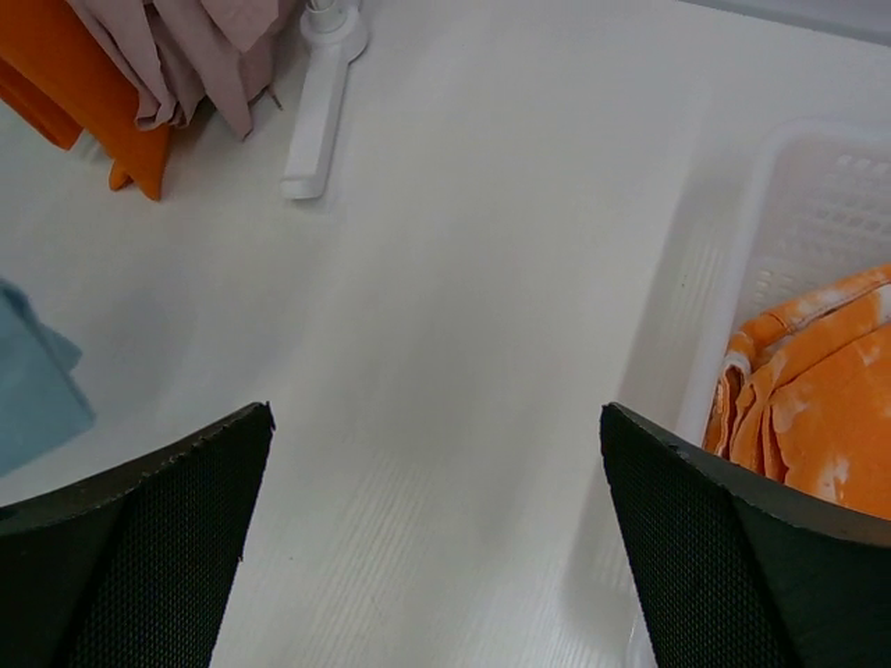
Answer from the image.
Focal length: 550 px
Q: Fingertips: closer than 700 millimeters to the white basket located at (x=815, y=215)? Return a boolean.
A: True
